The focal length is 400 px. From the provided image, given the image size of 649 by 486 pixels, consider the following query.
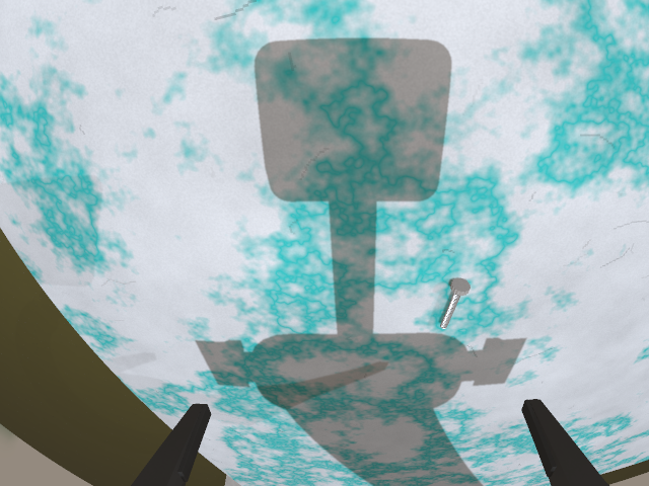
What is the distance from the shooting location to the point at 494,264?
13.4 cm

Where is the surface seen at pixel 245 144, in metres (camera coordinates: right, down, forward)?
(-0.023, -0.028, 0.111)

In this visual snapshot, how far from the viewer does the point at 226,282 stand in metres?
0.149

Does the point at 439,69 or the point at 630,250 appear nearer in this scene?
the point at 439,69

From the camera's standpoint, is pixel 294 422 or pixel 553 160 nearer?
pixel 553 160

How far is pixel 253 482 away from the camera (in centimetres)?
33.5

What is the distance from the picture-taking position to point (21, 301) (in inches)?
53.12

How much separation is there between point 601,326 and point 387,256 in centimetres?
11.7

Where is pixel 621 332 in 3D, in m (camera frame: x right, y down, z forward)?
(0.148, 0.046, 0.157)

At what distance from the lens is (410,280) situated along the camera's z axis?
0.464 ft

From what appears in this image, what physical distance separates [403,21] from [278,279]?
97mm

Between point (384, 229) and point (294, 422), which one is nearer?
point (384, 229)

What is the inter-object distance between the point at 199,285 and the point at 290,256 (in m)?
0.042

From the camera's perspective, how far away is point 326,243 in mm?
133

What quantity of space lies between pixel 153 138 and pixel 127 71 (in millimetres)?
22

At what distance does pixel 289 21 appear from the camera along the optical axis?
0.088 m

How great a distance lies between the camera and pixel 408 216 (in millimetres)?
123
